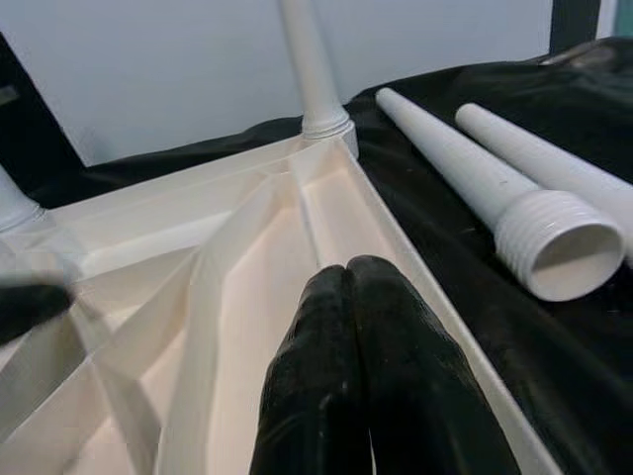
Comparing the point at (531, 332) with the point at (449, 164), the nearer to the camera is the point at (531, 332).
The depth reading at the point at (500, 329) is 7.1 inches.
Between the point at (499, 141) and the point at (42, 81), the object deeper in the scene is the point at (42, 81).
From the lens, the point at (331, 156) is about 12.5 inches away.
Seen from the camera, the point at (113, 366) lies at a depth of 7.6 inches.
